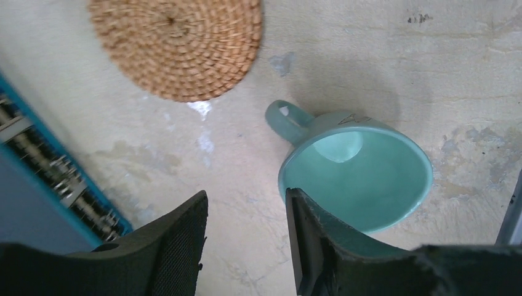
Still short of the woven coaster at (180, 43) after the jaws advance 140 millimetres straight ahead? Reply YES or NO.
NO
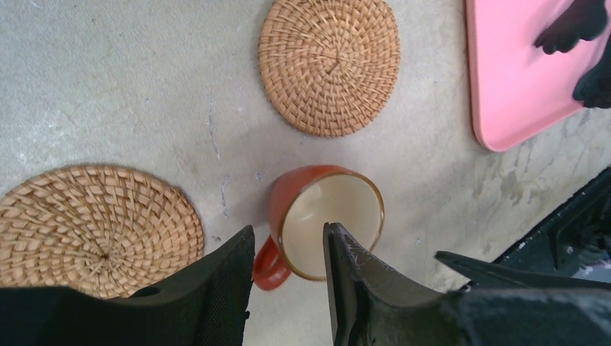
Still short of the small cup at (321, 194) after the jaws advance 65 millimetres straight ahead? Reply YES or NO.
NO
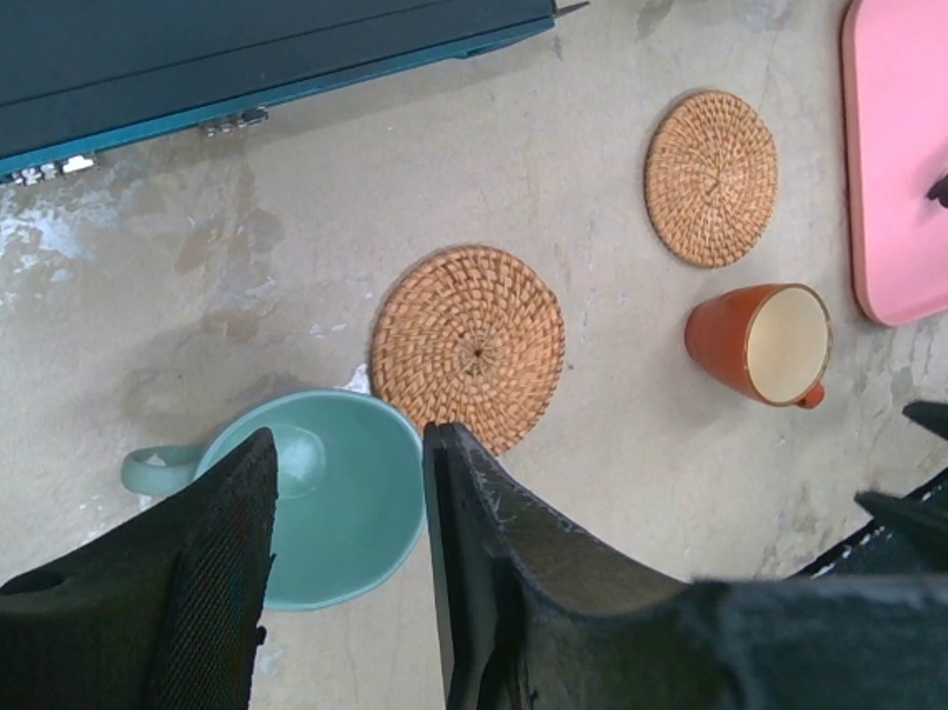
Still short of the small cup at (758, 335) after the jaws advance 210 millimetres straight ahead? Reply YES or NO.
NO
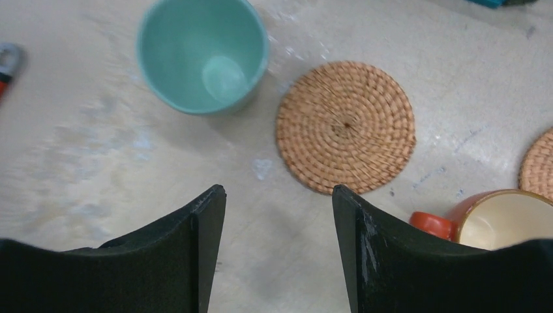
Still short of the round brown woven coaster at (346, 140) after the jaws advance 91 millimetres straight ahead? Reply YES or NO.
NO
